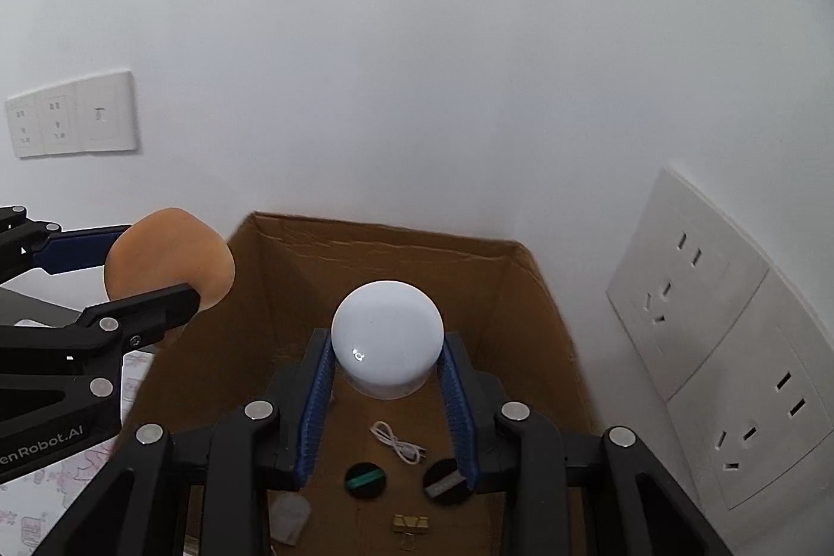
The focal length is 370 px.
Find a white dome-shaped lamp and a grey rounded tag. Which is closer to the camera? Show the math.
White dome-shaped lamp: pixel (387, 342), depth ≈ 10.3 cm
Grey rounded tag: pixel (290, 518), depth ≈ 26.9 cm
Depths: 10.3 < 26.9
Closer to the camera: white dome-shaped lamp
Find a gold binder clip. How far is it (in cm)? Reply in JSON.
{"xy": [411, 525], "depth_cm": 27.7}
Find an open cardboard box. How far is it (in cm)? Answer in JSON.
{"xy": [536, 300], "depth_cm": 29.3}
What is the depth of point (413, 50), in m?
0.27
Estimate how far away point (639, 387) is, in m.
0.15
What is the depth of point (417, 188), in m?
0.34
